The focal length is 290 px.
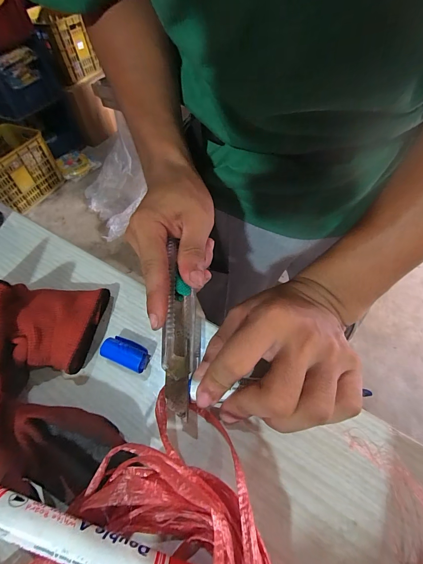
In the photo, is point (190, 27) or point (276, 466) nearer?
point (276, 466)

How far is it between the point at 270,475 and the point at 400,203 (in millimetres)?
200

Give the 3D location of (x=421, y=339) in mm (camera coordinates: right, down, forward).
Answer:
(839, 228, 1159)

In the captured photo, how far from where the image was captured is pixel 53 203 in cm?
189.6

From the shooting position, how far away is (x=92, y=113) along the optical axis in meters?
2.27

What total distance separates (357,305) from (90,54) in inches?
107.54

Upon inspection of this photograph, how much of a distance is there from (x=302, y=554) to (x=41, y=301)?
0.787ft

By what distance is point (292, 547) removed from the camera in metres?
0.16

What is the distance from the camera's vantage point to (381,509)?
0.539 ft

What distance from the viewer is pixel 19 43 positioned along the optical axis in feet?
5.45

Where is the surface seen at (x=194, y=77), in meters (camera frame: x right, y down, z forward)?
(-0.019, -0.223, 0.317)

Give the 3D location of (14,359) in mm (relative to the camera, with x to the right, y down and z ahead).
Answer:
(-144, 56, 212)

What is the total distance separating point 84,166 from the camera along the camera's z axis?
6.931 feet

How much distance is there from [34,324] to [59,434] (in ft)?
0.27

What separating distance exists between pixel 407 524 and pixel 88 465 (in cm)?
18.5

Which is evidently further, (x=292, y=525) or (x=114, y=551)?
(x=292, y=525)

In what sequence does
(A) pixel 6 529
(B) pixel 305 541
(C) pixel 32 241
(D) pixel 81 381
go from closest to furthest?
(A) pixel 6 529 < (B) pixel 305 541 < (D) pixel 81 381 < (C) pixel 32 241

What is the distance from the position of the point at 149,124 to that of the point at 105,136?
2.45m

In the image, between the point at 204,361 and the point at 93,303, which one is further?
the point at 93,303

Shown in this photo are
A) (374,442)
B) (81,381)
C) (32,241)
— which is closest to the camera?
(374,442)

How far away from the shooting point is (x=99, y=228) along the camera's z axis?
1.72 metres

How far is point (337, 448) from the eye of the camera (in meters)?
0.18

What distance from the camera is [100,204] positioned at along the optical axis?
184.9cm
